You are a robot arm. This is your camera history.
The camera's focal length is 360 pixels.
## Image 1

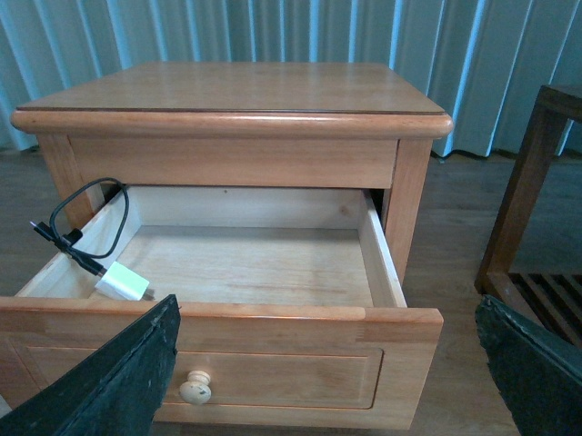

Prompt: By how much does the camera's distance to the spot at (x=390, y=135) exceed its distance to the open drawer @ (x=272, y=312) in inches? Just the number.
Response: 4.9

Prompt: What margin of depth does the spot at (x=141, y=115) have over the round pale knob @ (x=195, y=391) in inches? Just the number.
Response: 4.2

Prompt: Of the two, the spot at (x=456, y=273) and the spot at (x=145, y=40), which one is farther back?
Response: spot at (x=145, y=40)

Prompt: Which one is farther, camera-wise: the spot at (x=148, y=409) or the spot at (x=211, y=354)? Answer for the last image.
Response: spot at (x=211, y=354)

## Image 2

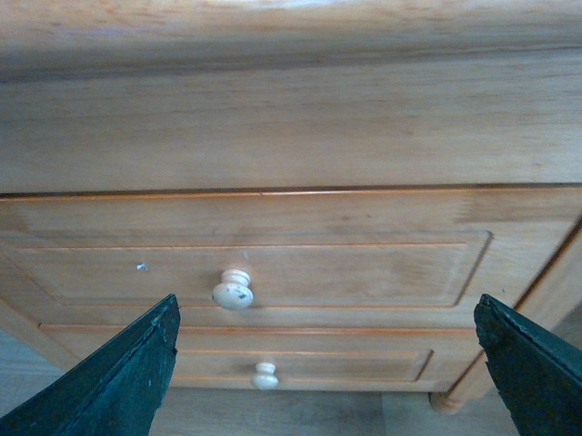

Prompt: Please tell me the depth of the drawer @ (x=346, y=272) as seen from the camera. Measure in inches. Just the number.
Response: 8.6

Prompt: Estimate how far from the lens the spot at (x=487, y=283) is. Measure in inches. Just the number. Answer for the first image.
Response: 32.3

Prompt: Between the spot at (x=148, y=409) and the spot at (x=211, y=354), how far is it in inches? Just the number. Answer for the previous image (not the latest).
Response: 8.3

